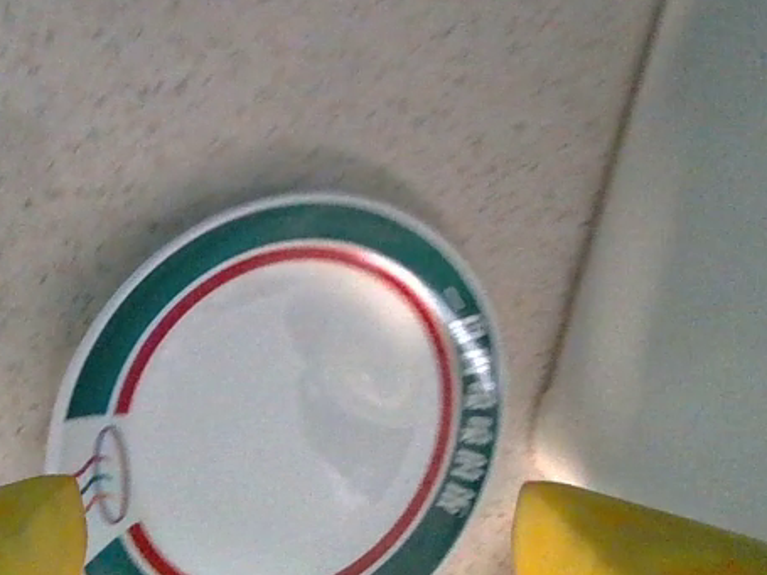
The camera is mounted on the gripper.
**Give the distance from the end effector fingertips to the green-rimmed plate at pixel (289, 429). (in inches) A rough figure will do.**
6 inches.

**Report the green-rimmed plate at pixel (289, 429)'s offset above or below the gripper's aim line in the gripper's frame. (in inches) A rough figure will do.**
Down 4 inches.

